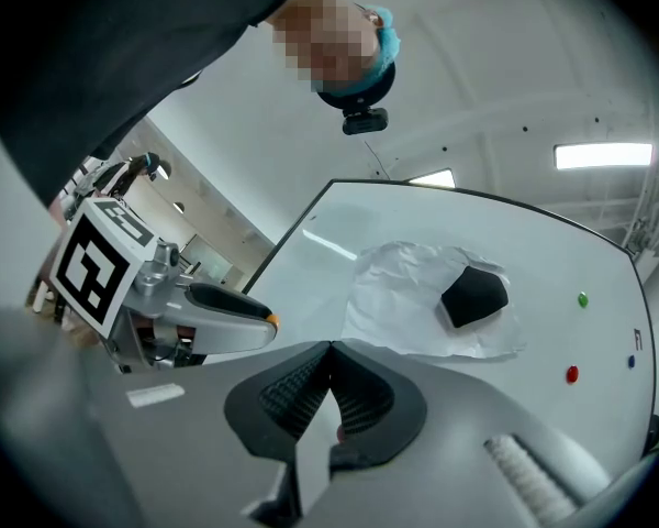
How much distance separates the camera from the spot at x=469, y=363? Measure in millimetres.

The camera is separated from the spot at x=469, y=363 by 176mm.

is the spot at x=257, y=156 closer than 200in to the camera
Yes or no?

yes

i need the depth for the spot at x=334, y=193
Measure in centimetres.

From the lens, the spot at x=334, y=193 is about 53cm away.

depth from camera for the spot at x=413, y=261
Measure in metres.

From where the picture was taken, the spot at x=413, y=261 is about 0.29m away.

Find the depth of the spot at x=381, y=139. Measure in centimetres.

The estimated depth of the spot at x=381, y=139 from the camera is 188cm.

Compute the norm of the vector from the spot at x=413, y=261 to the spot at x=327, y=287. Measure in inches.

As the crow flies, the spot at x=413, y=261 to the spot at x=327, y=287 is 7in.

